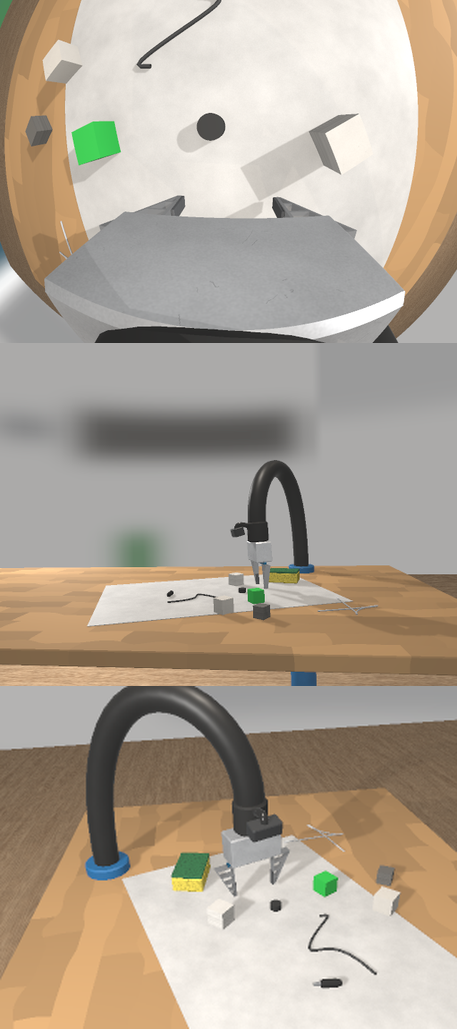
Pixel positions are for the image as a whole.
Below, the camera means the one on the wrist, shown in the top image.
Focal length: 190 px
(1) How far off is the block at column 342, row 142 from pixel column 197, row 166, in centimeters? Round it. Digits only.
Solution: 11
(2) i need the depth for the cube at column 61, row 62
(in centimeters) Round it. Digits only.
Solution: 11
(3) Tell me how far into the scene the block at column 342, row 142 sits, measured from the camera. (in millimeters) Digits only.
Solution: 112
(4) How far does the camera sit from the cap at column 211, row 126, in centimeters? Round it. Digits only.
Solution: 14
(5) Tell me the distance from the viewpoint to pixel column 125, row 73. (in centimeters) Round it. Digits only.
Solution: 14
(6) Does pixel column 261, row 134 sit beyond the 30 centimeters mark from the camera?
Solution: no
